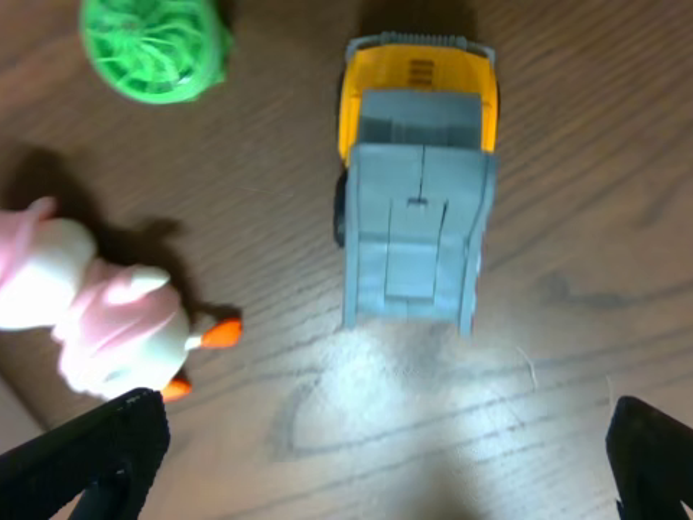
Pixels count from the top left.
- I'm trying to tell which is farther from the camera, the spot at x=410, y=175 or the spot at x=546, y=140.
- the spot at x=546, y=140
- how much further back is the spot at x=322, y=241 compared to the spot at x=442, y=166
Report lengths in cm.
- around 9.1 cm
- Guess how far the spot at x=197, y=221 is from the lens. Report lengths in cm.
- around 23.2 cm
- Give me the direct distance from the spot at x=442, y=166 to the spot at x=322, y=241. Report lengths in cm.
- around 10.1 cm
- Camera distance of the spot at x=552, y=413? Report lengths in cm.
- around 24.5 cm
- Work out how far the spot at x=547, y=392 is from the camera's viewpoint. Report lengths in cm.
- around 24.2 cm
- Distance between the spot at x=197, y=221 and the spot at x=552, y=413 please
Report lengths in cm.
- around 21.0 cm
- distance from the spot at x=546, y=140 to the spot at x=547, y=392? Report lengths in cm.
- around 13.1 cm
